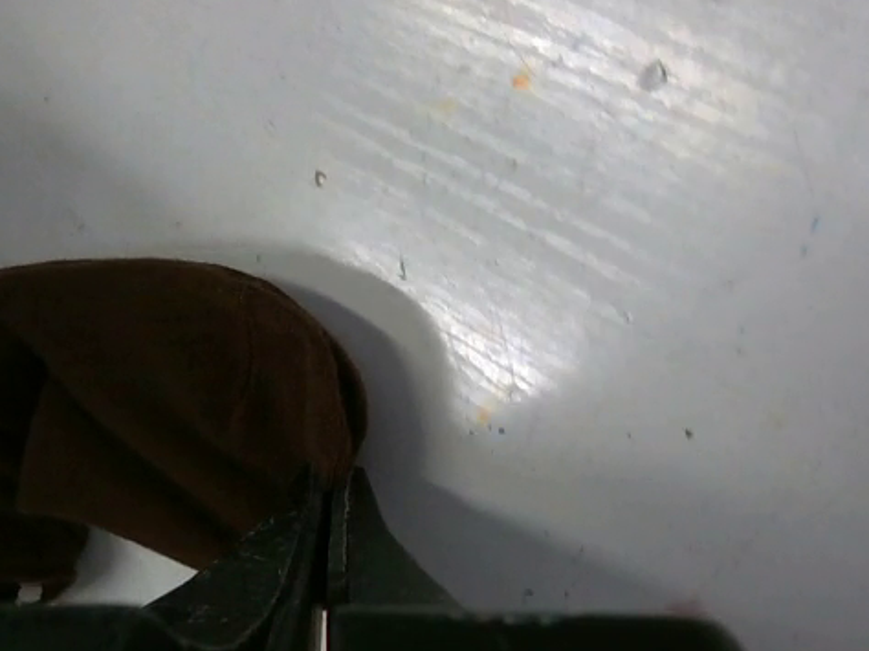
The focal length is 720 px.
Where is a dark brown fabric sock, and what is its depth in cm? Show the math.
Location: (151, 402)
Opposite edges: (71, 262), (126, 536)
Size in pixels = √((126 - 71)² + (536 - 262)²) = 279 px
Physical size ≈ 6.5 cm
Depth = focal length × physical size / size in pixels = 720 × 6.5 / 279 = 16.8 cm
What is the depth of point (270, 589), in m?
0.084
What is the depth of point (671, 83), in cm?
10.7
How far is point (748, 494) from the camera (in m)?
0.112
